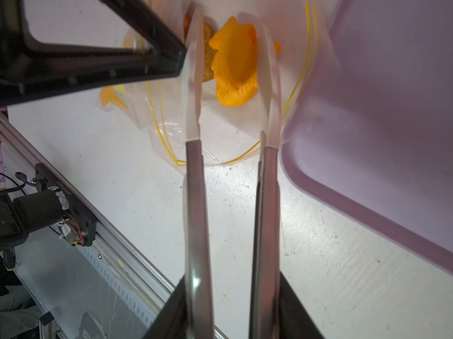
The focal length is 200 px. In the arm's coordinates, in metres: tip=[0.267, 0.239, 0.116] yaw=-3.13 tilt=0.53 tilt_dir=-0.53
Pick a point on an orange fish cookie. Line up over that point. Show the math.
Orange fish cookie: pixel (233, 63)
Going straight down, the gripper lands at: (287, 204)
Gap right in the picture ≈ -0.040 m
Gap up in the picture ≈ 0.112 m
Picture right, in the arm's axes = (cos(yaw), sin(yaw)) = (cos(-3.13), sin(-3.13)) = (-1.000, -0.012)
Picture up, in the arm's axes = (-sin(yaw), cos(yaw)) = (0.012, -1.000)
Move = gap right × picture right + gap up × picture up = -0.040 × (-1.000, -0.012) + 0.112 × (0.012, -1.000) = (0.041, -0.112) m
Target = tip + move = (0.267, 0.239) + (0.041, -0.112) = (0.308, 0.127) m
Length of the move = √(0.041² + (-0.112)²) = 0.119 m
Lined up to begin with (within 0.02 m)? 0.119 ≥ 0.02, so no
